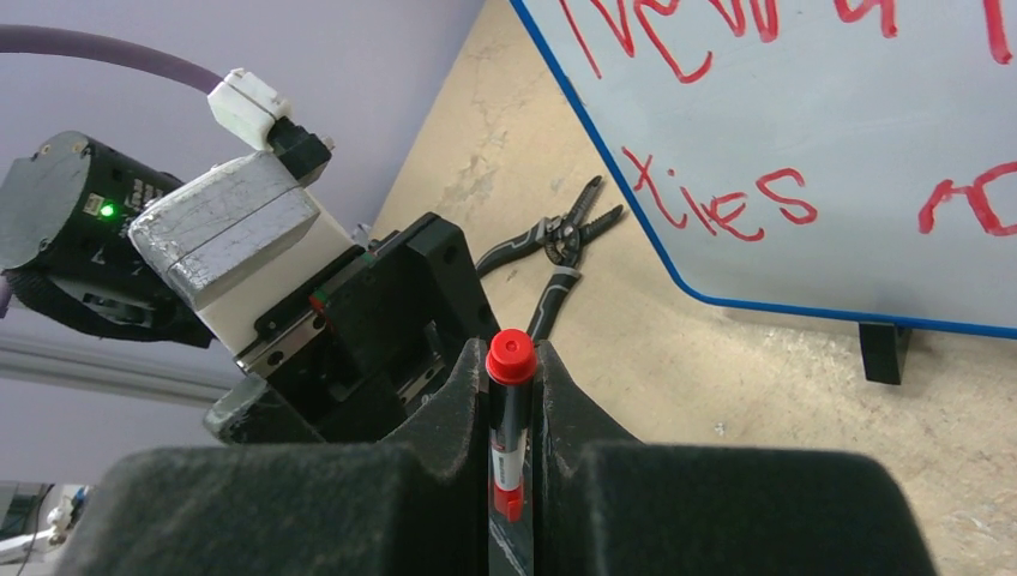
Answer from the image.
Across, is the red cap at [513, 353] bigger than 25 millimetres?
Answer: No
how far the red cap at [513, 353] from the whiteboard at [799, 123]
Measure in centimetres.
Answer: Approximately 13.8 centimetres.
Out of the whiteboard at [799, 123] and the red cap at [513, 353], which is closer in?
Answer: The red cap, by the look of it.
